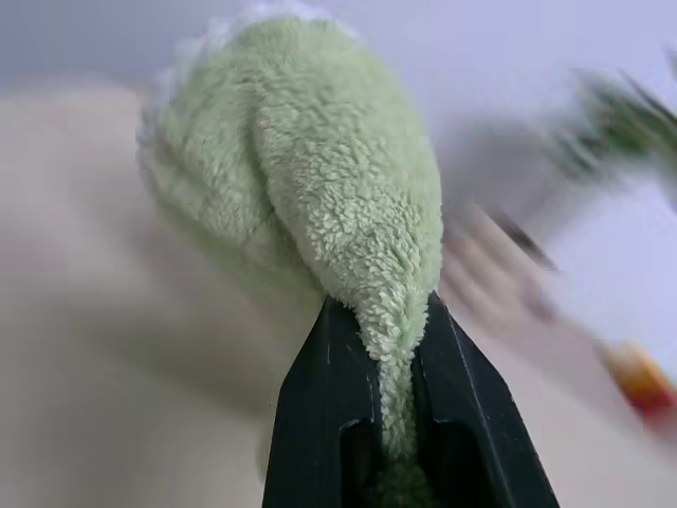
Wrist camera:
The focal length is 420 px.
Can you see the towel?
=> Yes
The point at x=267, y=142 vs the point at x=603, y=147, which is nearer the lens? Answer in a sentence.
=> The point at x=267, y=142 is in front.
